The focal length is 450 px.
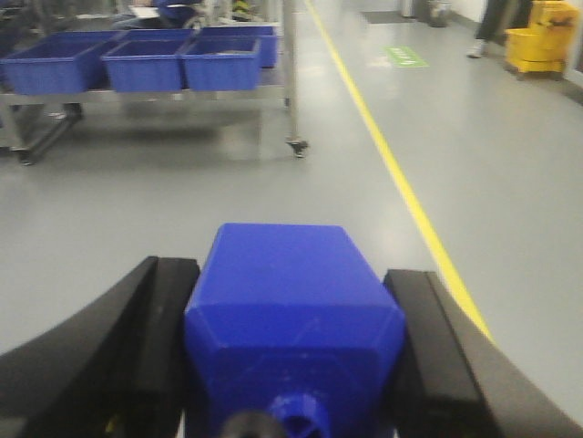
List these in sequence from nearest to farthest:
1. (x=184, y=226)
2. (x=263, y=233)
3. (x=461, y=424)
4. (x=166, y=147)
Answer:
(x=461, y=424) → (x=263, y=233) → (x=184, y=226) → (x=166, y=147)

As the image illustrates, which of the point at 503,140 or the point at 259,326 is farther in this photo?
the point at 503,140

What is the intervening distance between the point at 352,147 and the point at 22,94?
1740 millimetres

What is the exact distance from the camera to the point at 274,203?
199.4cm

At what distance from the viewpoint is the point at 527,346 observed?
1.313 meters

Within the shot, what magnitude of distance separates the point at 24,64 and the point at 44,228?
0.872 m

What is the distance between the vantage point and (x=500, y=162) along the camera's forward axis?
7.778ft

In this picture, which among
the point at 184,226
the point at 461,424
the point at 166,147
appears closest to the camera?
the point at 461,424

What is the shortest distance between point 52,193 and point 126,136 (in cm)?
64.1

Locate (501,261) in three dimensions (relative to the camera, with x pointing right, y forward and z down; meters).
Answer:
(0.811, 1.674, 0.234)

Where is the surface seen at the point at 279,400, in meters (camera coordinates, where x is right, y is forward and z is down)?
(0.000, 0.081, 0.036)

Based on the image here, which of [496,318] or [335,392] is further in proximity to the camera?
[496,318]

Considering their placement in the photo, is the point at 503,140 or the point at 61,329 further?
the point at 503,140

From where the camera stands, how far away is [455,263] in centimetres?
181.6

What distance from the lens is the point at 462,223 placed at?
1933 mm

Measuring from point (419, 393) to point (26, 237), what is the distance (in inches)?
81.95

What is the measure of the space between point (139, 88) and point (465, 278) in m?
1.727

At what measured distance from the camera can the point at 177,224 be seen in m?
1.865

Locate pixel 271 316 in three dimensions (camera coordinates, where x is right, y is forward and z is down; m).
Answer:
(-0.002, 0.085, 0.022)

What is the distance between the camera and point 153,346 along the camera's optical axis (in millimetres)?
83

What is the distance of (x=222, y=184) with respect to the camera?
6.918 ft

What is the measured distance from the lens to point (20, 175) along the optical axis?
231.1cm

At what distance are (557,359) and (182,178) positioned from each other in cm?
162.4
